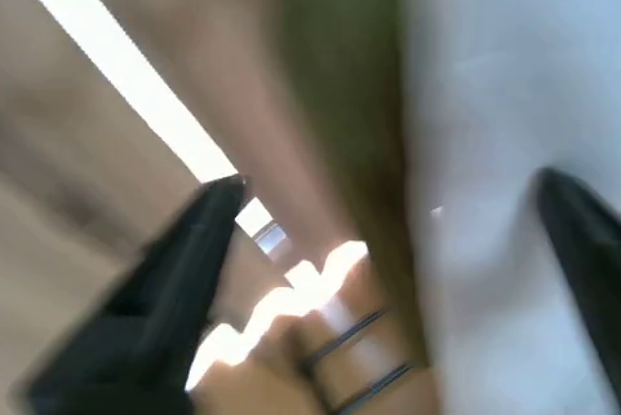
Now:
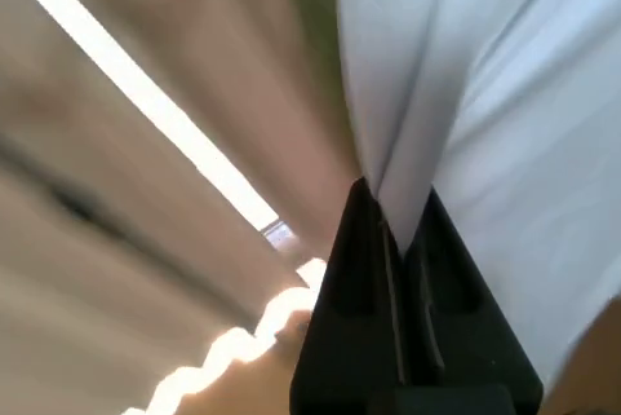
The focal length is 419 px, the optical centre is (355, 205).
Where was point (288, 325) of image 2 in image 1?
[272, 328]
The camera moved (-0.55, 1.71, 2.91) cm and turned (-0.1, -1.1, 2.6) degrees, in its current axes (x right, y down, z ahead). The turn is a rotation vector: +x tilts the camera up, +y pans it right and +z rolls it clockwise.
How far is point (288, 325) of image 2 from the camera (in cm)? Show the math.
In image 1: (272, 328)
Lens distortion: small
Corrected for the turn = (272, 328) rotated by (0.1, 1.1, -2.6) degrees = (286, 330)
Disparity in y = 330 - 325 = 5 px, too small to triangulate
Depth by eye ≈ 105.9 cm
